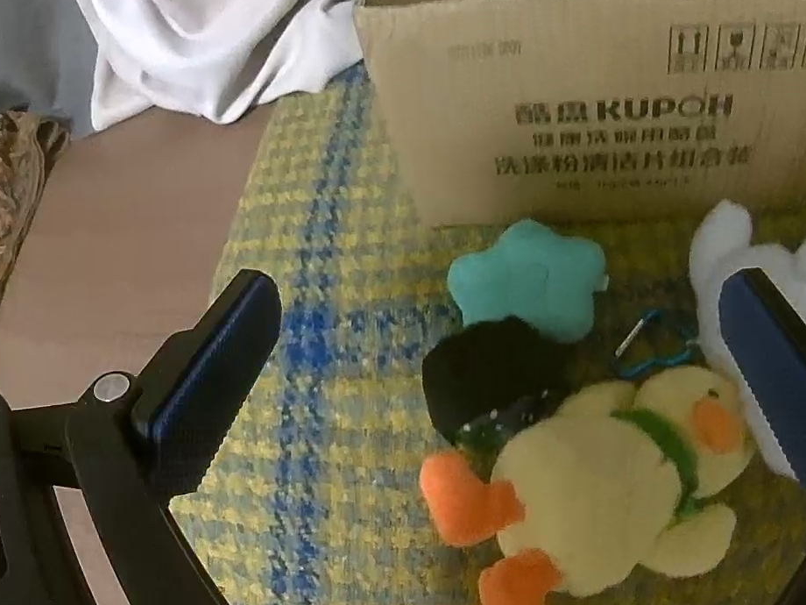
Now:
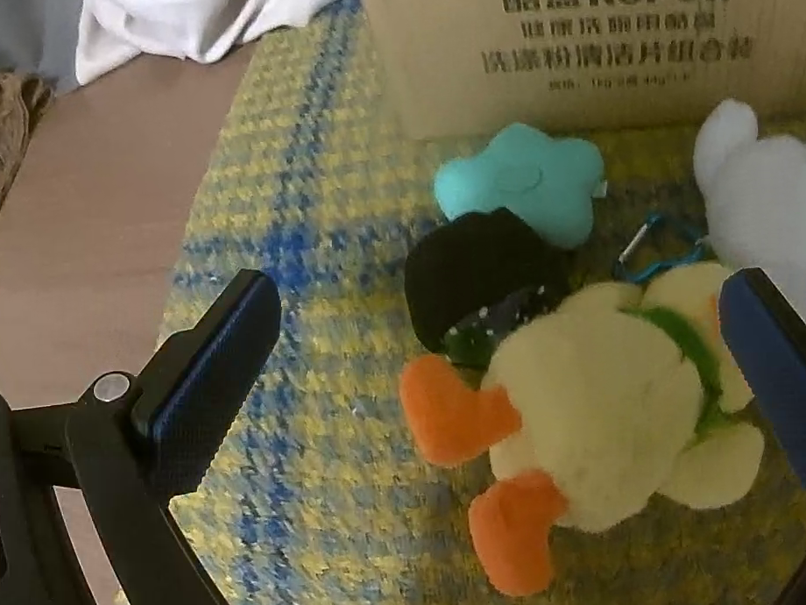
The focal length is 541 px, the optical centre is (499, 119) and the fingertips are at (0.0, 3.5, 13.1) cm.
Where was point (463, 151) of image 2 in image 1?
[475, 241]
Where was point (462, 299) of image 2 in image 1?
[475, 403]
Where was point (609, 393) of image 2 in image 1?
[599, 490]
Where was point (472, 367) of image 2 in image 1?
[483, 456]
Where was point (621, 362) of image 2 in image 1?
[611, 462]
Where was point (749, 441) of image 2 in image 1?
[722, 521]
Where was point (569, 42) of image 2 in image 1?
[576, 151]
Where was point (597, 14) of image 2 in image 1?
[604, 128]
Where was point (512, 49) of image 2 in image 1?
[523, 156]
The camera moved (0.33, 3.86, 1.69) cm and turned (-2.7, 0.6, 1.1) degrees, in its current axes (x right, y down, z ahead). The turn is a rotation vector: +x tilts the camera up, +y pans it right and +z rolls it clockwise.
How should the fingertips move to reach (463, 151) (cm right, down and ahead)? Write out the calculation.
Same point in image 1: (475, 241)
Lens distortion: small
With the camera's turn undone = (475, 241) rotated by (2.7, -0.6, -1.1) degrees = (472, 215)
Disparity in y = 215 - 151 = 64 px
Pixels from centre = 215 - 119 = 96 px
Depth = (focal length × move down - pixels from centre × move ahead) / disparity = (541 × 3.86 - 96 × 1.69) / 64 = (2088.26 - 162.24) / 64 = 1926.02 / 64 = 30.1 cm
Right of the camera = (x - centre x) × depth / focal length = (463 - 499) × 30.1 / 541 = -2.0 cm
Down from the camera = (y - centre y) × depth / focal length = (151 - 119) × 30.1 / 541 = 1.8 cm
From the fingertips = (right, down, depth) - fingertips = (-2.0, 1.8, 30.1) - (0.0, 3.5, 13.1) = (-2.0, -1.7, 17.0) cm
Between the fingers? no
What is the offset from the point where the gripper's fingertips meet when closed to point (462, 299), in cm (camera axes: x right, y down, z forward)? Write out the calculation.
Same point in image 1: (475, 403)
Lens distortion: too large to triangulate
Depth by eye ≈ 17.4 cm
Right of the camera ≈ -1.2 cm
Down from the camera ≈ 6.0 cm
From the fingertips = (right, down, depth) - fingertips = (-1.2, 6.0, 17.4) - (0.0, 3.5, 13.1) = (-1.2, 2.5, 4.3) cm
Between the fingers? no
